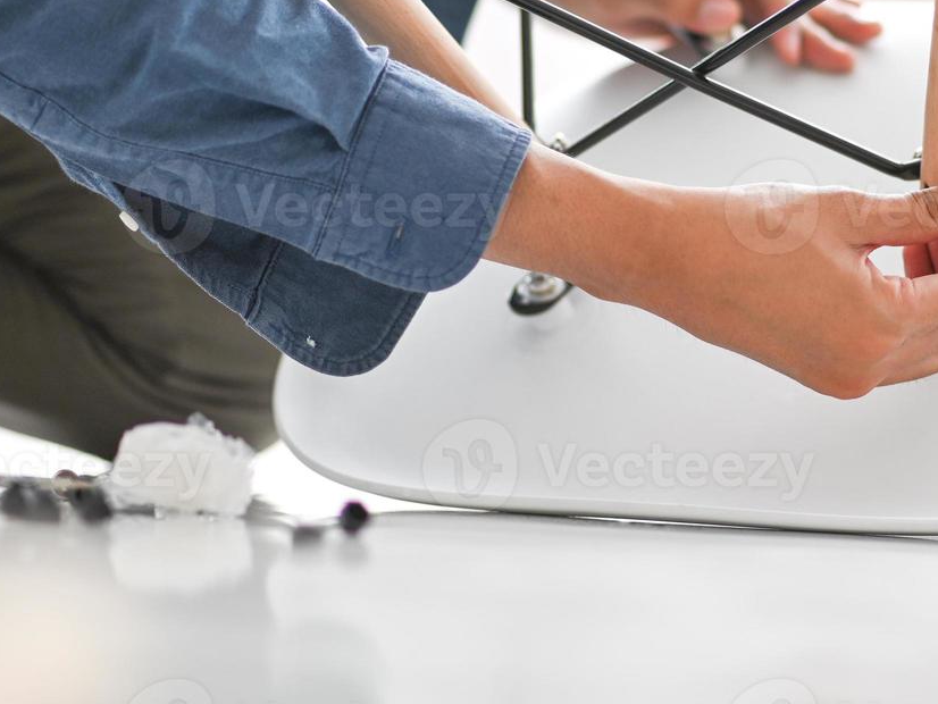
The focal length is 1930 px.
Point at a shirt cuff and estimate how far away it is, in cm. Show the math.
Position in the image: (421, 184)
Edges: (377, 282), (462, 95)
Size in pixels = sqrt((462 - 377)^2 + (282 - 95)^2) = 205 px
Real size ≈ 6.6 cm
Distance = focal length * real size / size in pixels = 1930 * 6.6 / 205 = 62.1 cm
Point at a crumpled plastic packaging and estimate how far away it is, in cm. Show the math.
Position in the image: (182, 469)
Edges: (112, 467), (249, 474)
Size in pixels = sqrt((249 - 112)^2 + (474 - 467)^2) = 137 px
Real size ≈ 5.8 cm
Distance = focal length * real size / size in pixels = 1930 * 5.8 / 137 = 81.7 cm
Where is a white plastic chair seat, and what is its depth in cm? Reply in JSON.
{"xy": [936, 434], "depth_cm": 73.0}
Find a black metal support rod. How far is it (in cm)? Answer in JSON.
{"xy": [708, 85], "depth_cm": 71.1}
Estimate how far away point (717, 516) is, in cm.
75.2
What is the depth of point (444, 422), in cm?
80.0
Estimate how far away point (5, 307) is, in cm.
97.4
